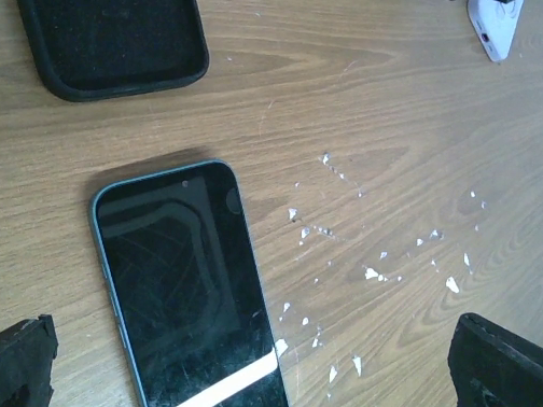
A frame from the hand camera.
How far does the plain black case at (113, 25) sit from the gripper fingertips? Tell me briefly.
Answer: About 15 cm.
Give the distance from the end effector fingertips to the small black phone at (173, 241). Tell me briefly.
Answer: roughly 10 cm
